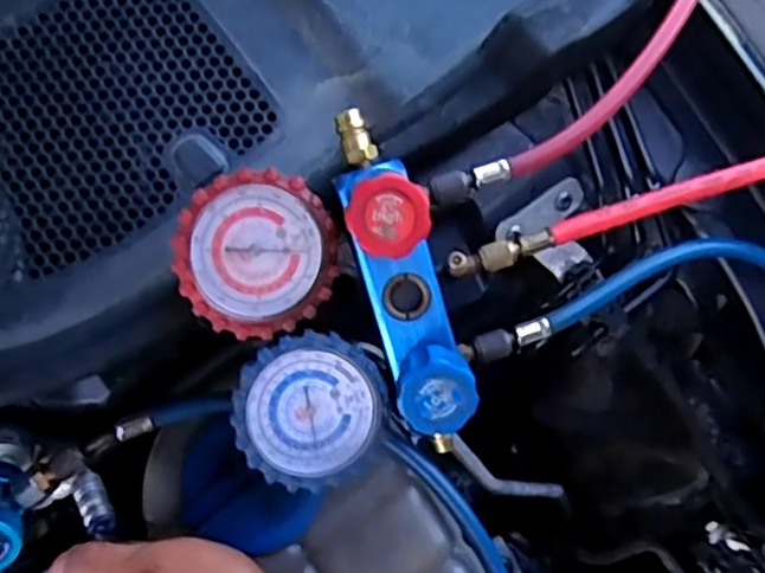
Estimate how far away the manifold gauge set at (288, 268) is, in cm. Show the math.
Edge pixels: (346, 109), (536, 496)
True size: about 21.0 cm
Size in pixels = sqrt((536 - 346)^2 + (496 - 109)^2) = 431 px
Focal length: about 750 px
Depth = focal length * true size / size in pixels = 750 * 21.0 / 431 = 36.5 cm
